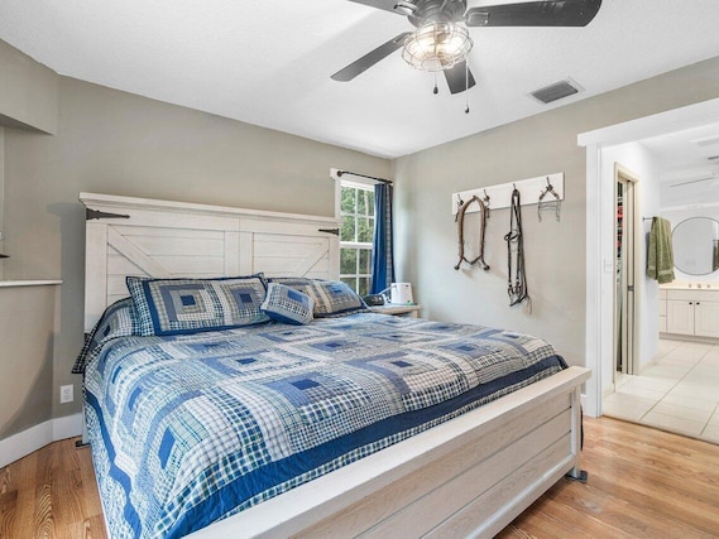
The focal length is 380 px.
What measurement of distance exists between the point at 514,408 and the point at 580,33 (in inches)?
80.7

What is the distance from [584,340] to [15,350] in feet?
12.7

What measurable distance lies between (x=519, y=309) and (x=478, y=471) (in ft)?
7.20

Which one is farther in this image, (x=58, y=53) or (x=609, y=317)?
(x=609, y=317)

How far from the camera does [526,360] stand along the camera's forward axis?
6.10 ft

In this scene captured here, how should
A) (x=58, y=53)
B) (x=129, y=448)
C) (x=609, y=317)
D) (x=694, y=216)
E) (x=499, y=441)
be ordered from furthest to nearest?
1. (x=694, y=216)
2. (x=609, y=317)
3. (x=58, y=53)
4. (x=499, y=441)
5. (x=129, y=448)

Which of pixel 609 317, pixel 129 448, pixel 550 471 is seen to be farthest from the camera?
pixel 609 317

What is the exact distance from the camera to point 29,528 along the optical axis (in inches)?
63.8

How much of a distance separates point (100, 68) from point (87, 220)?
0.99 m

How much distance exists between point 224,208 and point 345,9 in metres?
1.72

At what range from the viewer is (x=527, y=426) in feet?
5.60

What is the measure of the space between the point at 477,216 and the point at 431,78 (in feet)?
5.00

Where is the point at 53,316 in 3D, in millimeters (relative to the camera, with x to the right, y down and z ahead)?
(-2028, 310, 2482)

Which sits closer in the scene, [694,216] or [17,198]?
[17,198]

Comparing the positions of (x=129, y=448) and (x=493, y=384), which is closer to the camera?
(x=129, y=448)

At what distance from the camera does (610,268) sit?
315 cm

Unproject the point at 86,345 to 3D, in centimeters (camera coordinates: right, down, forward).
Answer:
(-171, 47, 234)

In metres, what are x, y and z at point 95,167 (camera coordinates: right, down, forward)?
(-1.86, -0.72, 2.63)

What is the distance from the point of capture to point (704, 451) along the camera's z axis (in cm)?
237

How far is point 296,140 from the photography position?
3702 mm

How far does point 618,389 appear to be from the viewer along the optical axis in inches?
141

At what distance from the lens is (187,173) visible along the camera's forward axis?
119 inches

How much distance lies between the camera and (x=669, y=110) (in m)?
2.56
